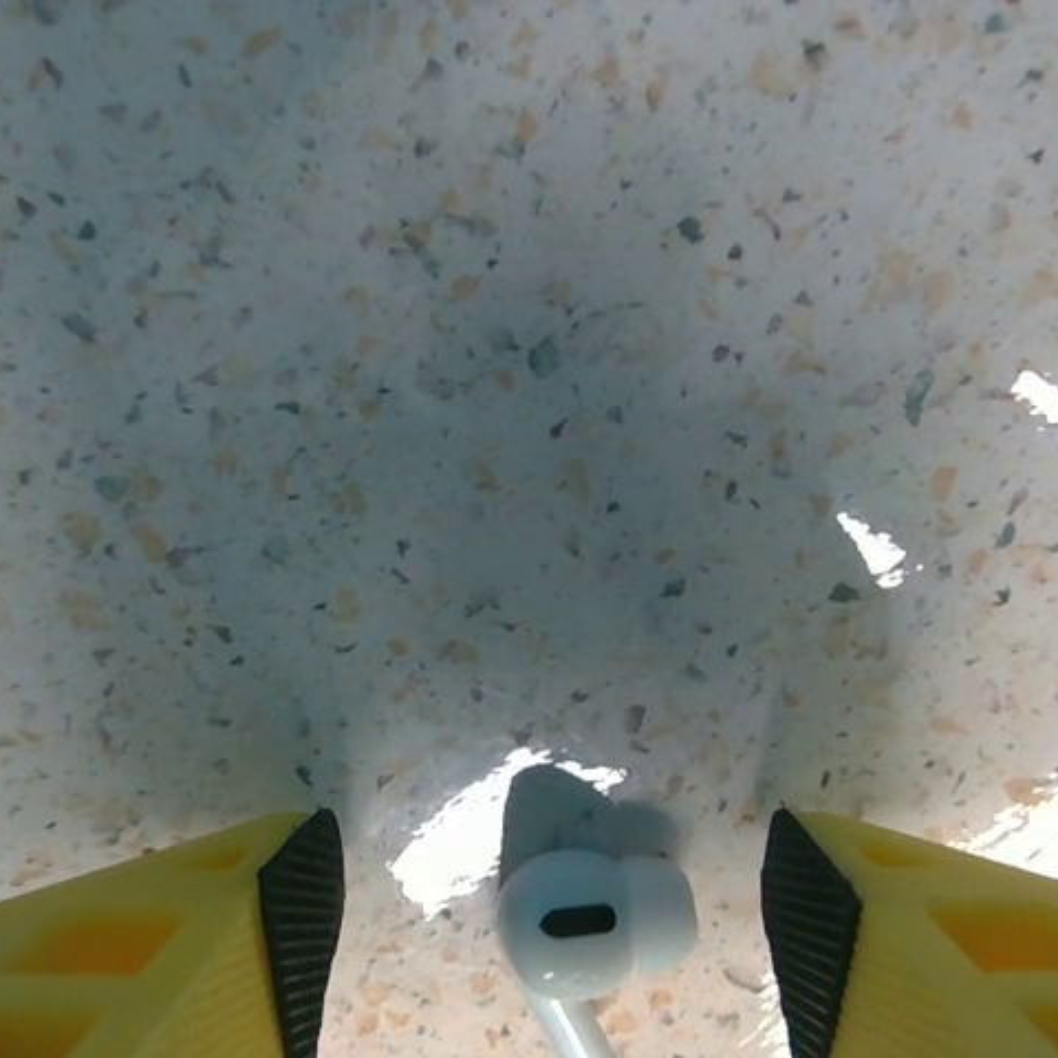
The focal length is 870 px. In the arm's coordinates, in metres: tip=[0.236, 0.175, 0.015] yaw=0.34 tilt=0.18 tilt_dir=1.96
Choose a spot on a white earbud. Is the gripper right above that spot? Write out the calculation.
White earbud: pixel (587, 920)
Going straight down, the gripper lands at: (551, 858)
Error right in the picture ≈ 0.004 m
Error up in the picture ≈ -0.004 m
Picture right, in the arm's axes = (cos(yaw), sin(yaw)) = (cos(0.34), sin(0.34)) = (0.943, 0.333)
Picture up, in the arm's axes = (-sin(yaw), cos(yaw)) = (-0.333, 0.943)
Move = error right × picture right + error up × picture up = 0.004 × (0.943, 0.333) + (-0.004) × (-0.333, 0.943) = (0.005, -0.002) m
Target = tip + move = (0.236, 0.175) + (0.005, -0.002) = (0.241, 0.173) m
Distance to move = √(0.005² + (-0.002)²) = 0.005 m
Lined up (within 0.02 m)? 0.005 < 0.02, so yes
